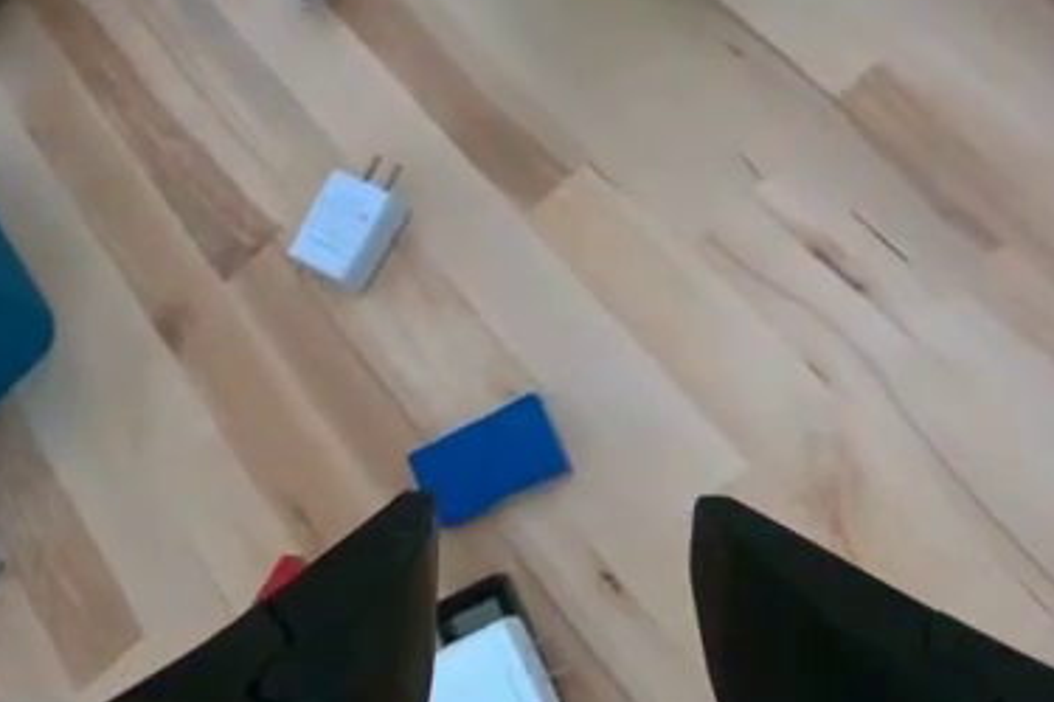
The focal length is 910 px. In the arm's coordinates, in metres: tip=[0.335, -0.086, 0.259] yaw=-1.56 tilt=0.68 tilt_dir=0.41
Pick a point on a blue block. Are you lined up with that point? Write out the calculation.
Blue block: pixel (496, 456)
Spot straight below the gripper: (717, 593)
Offset right in the picture ~ -0.085 m
Offset up in the picture ~ 0.057 m
Picture right, in the arm's axes = (cos(yaw), sin(yaw)) = (cos(-1.56), sin(-1.56)) = (0.011, -1.000)
Picture up, in the arm's axes = (-sin(yaw), cos(yaw)) = (1.000, 0.011)
Move = offset right * picture right + offset up * picture up = -0.085 * (0.011, -1.000) + 0.057 * (1.000, 0.011) = (0.056, 0.086) m
Target = tip + move = (0.335, -0.086) + (0.056, 0.086) = (0.391, 0.000) m
Distance to move = sqrt(0.056**2 + 0.086**2) = 0.103 m
Lined up (within 0.02 m)? 0.103 >= 0.02, so no
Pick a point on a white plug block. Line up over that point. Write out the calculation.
White plug block: pixel (496, 697)
Spot straight below the gripper: (717, 593)
Offset right in the picture ~ -0.079 m
Offset up in the picture ~ -0.037 m
Picture right, in the arm's axes = (cos(yaw), sin(yaw)) = (cos(-1.56), sin(-1.56)) = (0.011, -1.000)
Picture up, in the arm's axes = (-sin(yaw), cos(yaw)) = (1.000, 0.011)
Move = offset right * picture right + offset up * picture up = -0.079 * (0.011, -1.000) + (-0.037) * (1.000, 0.011) = (-0.038, 0.079) m
Target = tip + move = (0.335, -0.086) + (-0.038, 0.079) = (0.297, -0.007) m
Distance to move = sqrt((-0.038)**2 + 0.079**2) = 0.088 m
Lined up to begin with (within 0.02 m)? 0.088 >= 0.02, so no
